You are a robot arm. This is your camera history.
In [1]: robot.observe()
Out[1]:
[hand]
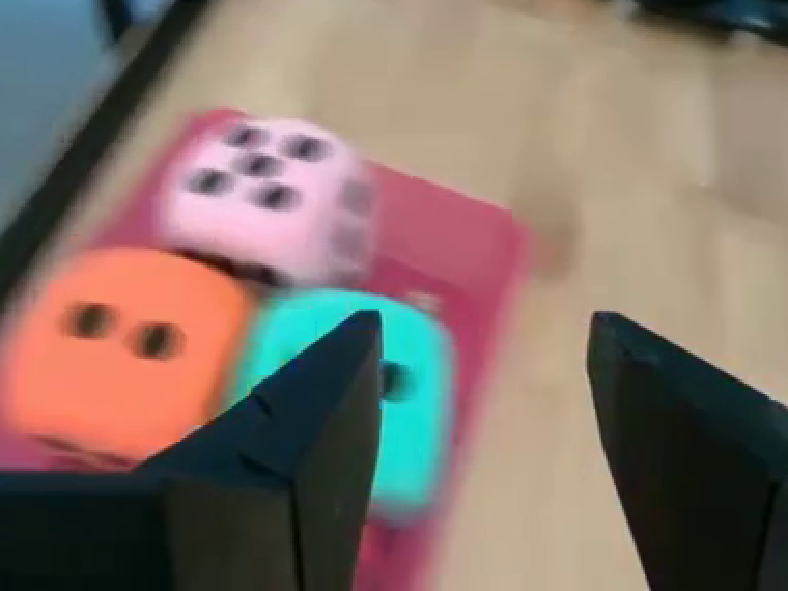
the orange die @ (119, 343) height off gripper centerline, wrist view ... down: 72 mm
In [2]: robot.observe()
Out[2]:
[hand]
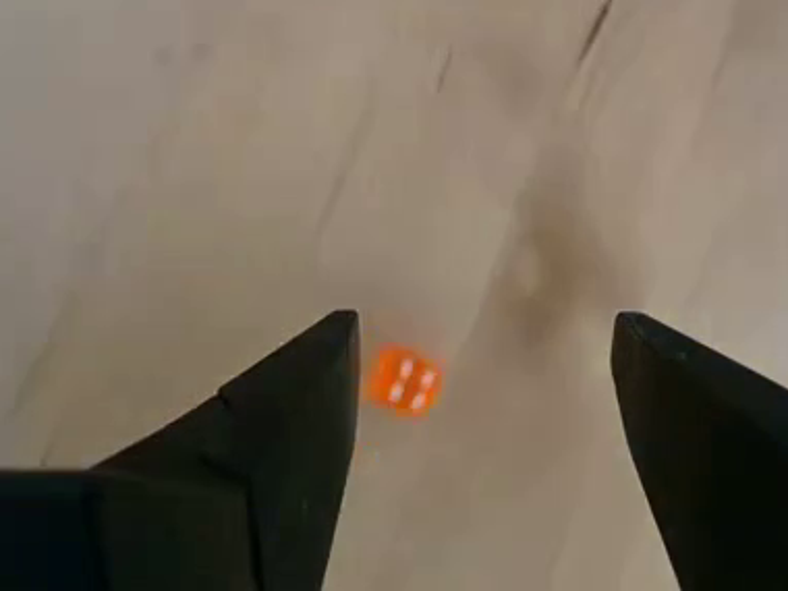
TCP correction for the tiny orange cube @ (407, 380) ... left: 13 mm, down: 46 mm
